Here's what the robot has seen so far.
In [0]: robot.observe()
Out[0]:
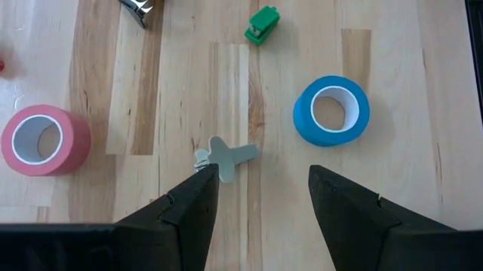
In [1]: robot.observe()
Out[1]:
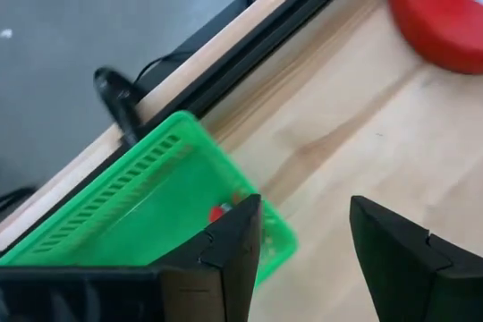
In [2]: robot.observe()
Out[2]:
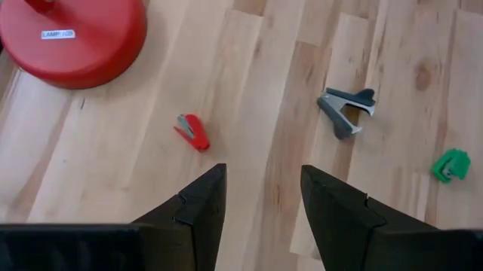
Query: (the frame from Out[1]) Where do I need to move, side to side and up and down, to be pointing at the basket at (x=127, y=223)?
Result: 5.2in to the left, 2.6in down.
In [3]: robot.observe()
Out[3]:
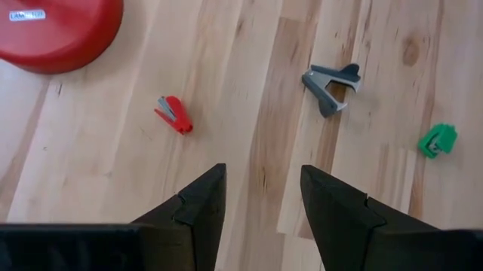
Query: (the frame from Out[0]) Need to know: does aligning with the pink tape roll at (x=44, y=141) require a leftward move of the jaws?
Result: Yes.
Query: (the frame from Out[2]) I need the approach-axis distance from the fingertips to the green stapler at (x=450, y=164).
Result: 5.1in.
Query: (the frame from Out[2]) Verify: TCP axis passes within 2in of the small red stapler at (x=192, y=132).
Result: No.
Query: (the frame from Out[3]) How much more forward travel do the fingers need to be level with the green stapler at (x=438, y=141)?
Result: 5.1in.
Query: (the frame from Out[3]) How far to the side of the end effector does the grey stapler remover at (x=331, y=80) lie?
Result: 3.1in to the right.
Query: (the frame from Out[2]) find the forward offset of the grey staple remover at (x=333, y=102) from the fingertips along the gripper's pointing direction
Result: 6.2in.
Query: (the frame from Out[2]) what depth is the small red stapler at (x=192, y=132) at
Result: 9.9in.
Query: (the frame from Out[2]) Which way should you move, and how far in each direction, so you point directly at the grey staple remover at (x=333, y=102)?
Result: 3.3in to the right, 0.1in up.
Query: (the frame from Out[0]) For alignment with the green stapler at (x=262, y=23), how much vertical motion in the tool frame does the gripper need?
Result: 3.1in up.
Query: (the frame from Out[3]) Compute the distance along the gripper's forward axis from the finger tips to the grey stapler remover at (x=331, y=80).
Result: 6.2in.
